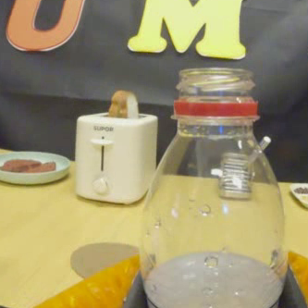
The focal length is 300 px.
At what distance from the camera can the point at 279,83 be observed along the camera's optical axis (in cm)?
78.0

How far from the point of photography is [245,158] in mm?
99

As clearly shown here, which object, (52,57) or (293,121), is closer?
(293,121)

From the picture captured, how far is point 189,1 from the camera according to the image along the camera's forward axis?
0.80m

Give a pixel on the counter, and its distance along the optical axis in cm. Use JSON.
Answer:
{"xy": [1, 238], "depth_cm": 35.2}

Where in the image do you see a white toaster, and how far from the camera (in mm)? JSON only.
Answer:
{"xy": [115, 155], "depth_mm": 505}

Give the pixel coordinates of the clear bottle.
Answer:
(215,238)

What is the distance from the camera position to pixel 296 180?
81.5cm

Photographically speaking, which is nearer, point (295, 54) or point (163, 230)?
point (163, 230)

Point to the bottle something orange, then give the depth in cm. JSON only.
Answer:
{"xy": [214, 300], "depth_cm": 9.7}

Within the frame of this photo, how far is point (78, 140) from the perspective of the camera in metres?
0.52

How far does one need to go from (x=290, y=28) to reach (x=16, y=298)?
94.6 cm

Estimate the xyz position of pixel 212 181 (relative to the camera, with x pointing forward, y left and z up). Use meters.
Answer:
(0.098, -0.019, -0.011)

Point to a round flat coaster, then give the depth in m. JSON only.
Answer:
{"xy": [103, 257], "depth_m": 0.330}

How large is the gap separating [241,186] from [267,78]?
786mm

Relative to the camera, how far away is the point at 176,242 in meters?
0.10

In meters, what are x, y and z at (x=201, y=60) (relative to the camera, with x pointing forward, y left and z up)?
(0.813, -0.127, 0.303)

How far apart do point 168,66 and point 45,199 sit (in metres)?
0.55

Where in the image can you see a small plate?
[28, 167]

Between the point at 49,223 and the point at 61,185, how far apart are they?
0.17 metres

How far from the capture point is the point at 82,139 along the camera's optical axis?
513 mm

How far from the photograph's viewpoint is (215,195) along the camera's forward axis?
9.8 centimetres

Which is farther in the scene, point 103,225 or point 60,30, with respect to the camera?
point 60,30
